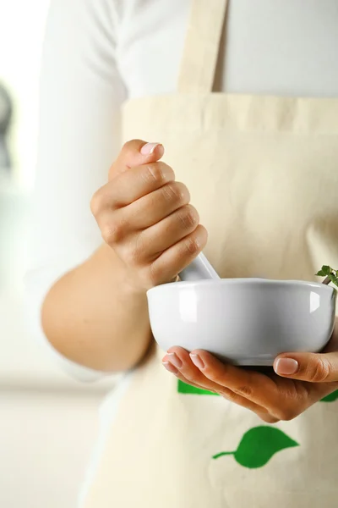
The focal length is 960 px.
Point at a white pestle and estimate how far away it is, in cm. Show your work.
Position in the image: (198, 270)
Edges: (179, 273), (214, 268)
Size in pixels = √((214 − 179)² + (273 − 268)²) = 35 px
Actual size ≈ 2.6 cm
Depth = focal length × actual size ÷ size in pixels = 960 × 2.6 ÷ 35 = 71.3 cm
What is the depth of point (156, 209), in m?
0.679
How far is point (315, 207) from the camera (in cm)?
83.9
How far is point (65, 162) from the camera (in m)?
0.892
